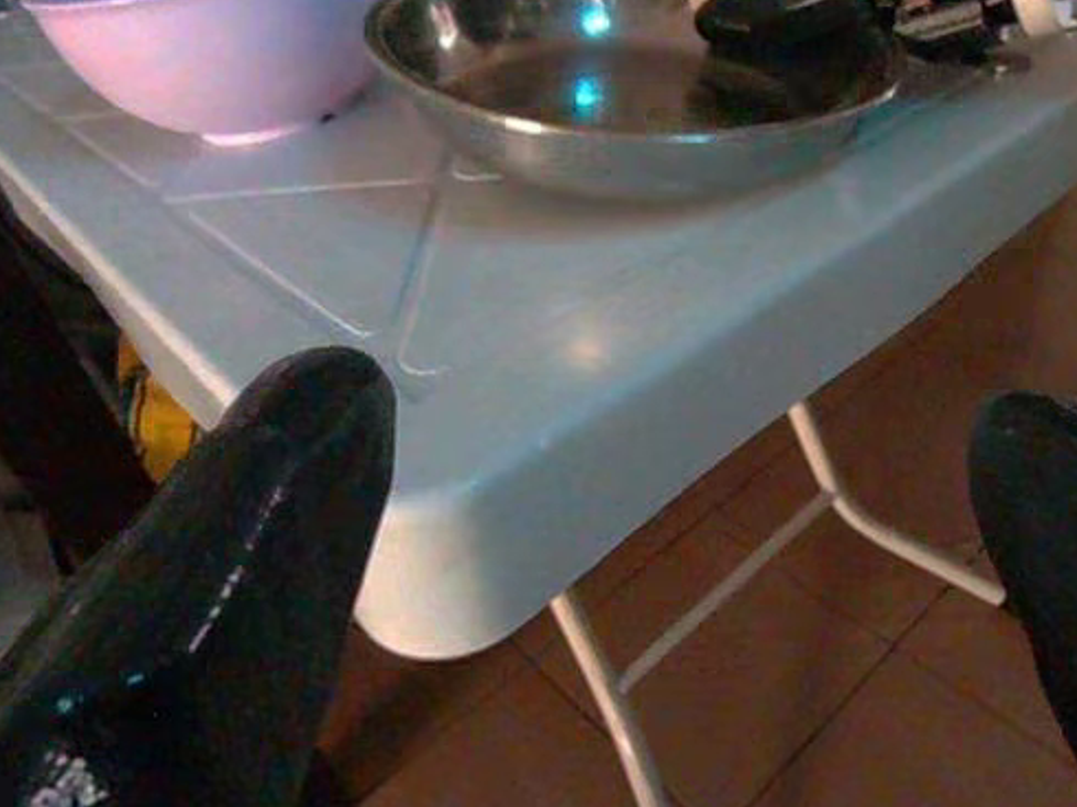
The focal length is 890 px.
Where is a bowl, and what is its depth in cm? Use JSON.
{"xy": [563, 69], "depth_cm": 33.5}
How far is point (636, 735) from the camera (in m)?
0.742
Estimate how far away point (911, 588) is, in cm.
96.6
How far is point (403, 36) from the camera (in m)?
0.301
